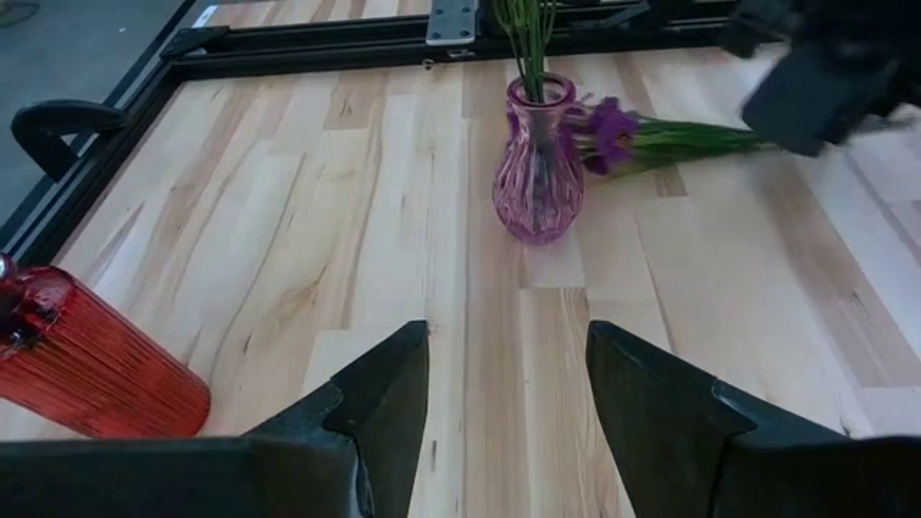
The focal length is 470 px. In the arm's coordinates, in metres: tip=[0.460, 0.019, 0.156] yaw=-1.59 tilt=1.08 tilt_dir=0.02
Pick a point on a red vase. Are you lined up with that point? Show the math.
Red vase: at (88, 373)
Where the gripper would land if lowered straight down: (512, 515)
Gap right in the picture ≈ -0.182 m
Gap up in the picture ≈ 0.040 m
Picture right, in the arm's axes = (cos(yaw), sin(yaw)) = (cos(-1.59), sin(-1.59)) = (-0.019, -1.000)
Picture up, in the arm's axes = (-sin(yaw), cos(yaw)) = (1.000, -0.019)
Move = gap right · picture right + gap up · picture up = -0.182 · (-0.019, -1.000) + 0.040 · (1.000, -0.019) = (0.043, 0.181) m
Goal = tip + move = (0.460, 0.019) + (0.043, 0.181) = (0.503, 0.200) m
Length of the move = √(0.043² + 0.181²) = 0.186 m
Lined up (within 0.02 m)? 0.186 ≥ 0.02, so no
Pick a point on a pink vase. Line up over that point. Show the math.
Pink vase: at (538, 189)
Where the gripper would land if lowered straight down: (512, 515)
Gap right in the picture ≈ 0.029 m
Gap up in the picture ≈ 0.168 m
Picture right, in the arm's axes = (cos(yaw), sin(yaw)) = (cos(-1.59), sin(-1.59)) = (-0.019, -1.000)
Picture up, in the arm's axes = (-sin(yaw), cos(yaw)) = (1.000, -0.019)
Move = gap right · picture right + gap up · picture up = 0.029 · (-0.019, -1.000) + 0.168 · (1.000, -0.019) = (0.167, -0.032) m
Goal = tip + move = (0.460, 0.019) + (0.167, -0.032) = (0.627, -0.013) m
Length of the move = √(0.167² + (-0.032)²) = 0.170 m
Lined up before the move (within 0.02 m)? 0.170 ≥ 0.02, so no
